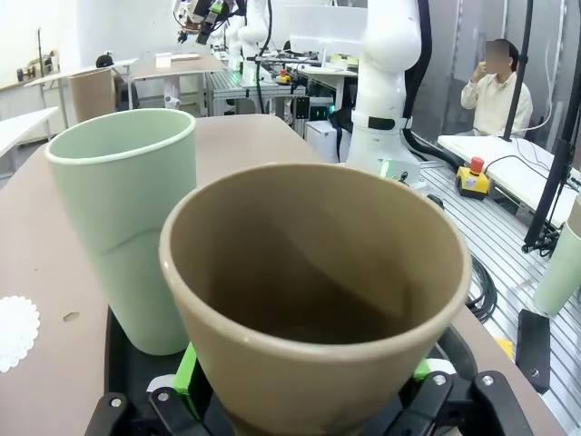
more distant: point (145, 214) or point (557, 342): Point (557, 342)
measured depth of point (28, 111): 266.5 centimeters
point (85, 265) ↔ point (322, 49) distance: 216.0 centimeters
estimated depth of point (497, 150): 94.2 centimeters
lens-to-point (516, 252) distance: 59.3 centimeters
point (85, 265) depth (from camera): 29.3 centimeters
